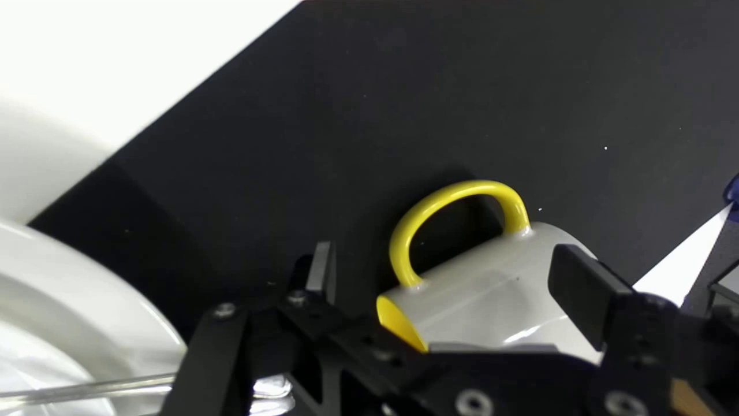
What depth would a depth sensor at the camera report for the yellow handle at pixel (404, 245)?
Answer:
18.9 cm.
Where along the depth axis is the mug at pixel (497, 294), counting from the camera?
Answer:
18.3 cm.
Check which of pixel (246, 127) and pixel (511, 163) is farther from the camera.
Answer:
Pixel (511, 163).
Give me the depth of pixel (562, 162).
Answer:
24.0 cm.
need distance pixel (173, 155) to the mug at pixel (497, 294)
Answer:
14.9 cm.
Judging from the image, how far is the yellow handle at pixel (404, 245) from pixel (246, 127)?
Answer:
8.9 cm.
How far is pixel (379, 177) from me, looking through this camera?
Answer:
18.6 cm.
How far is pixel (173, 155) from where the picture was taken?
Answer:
14.3 cm.
